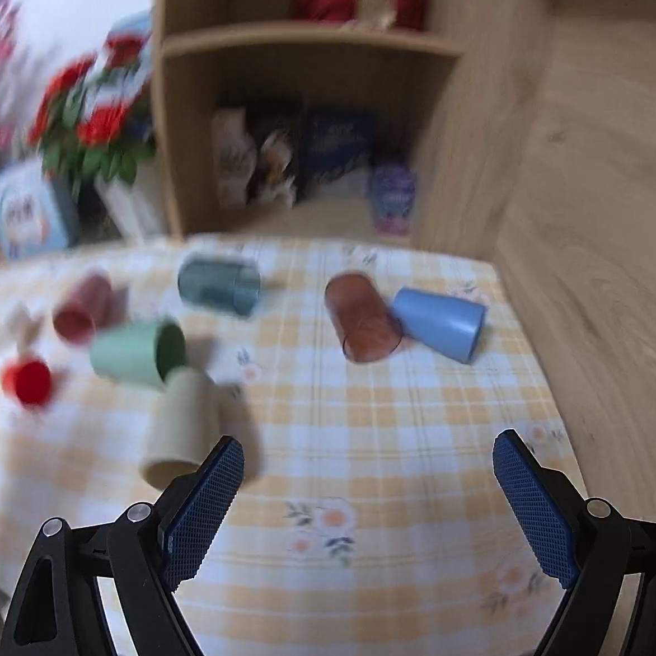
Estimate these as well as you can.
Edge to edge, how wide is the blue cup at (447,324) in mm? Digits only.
60
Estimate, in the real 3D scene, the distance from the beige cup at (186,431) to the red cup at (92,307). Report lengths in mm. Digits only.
252
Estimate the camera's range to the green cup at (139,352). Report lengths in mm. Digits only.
287
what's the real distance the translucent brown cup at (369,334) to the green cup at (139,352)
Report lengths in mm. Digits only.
242
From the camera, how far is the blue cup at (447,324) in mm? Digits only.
371
